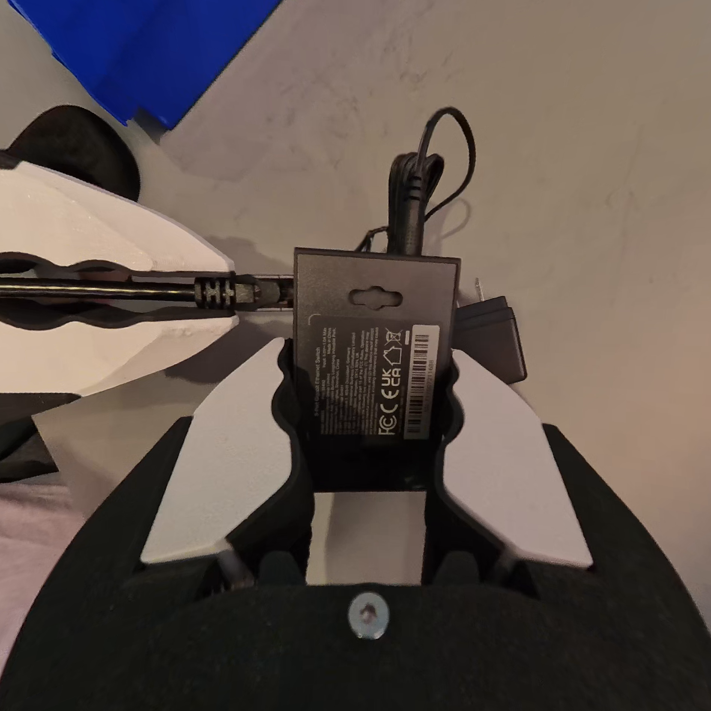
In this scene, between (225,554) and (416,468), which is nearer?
(225,554)

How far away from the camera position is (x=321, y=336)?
0.111 meters

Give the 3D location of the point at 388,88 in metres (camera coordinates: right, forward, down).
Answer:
(0.023, 0.232, -0.169)

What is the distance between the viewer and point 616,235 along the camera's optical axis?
0.178m

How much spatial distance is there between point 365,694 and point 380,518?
0.160 metres

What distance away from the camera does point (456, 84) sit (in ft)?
0.717

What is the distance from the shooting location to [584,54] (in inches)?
7.80

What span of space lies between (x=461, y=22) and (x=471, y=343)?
0.212m

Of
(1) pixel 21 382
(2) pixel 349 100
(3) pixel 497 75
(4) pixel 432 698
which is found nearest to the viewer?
(4) pixel 432 698

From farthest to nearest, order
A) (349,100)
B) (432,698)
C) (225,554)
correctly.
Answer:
1. (349,100)
2. (225,554)
3. (432,698)

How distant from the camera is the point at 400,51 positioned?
234mm

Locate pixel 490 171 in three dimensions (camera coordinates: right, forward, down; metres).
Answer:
(0.079, 0.203, -0.105)

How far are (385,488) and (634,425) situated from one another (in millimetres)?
135

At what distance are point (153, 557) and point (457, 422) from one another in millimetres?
70

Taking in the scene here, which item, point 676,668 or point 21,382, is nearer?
point 676,668

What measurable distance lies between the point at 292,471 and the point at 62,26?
0.277m

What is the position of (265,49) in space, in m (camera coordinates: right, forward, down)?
(-0.063, 0.268, -0.218)

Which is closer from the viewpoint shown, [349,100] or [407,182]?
[407,182]

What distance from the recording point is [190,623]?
0.046 meters

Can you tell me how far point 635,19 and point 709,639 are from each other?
0.286m

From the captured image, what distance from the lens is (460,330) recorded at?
155 mm

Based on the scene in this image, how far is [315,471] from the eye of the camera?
11.6 cm

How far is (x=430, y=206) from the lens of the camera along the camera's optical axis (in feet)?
0.692
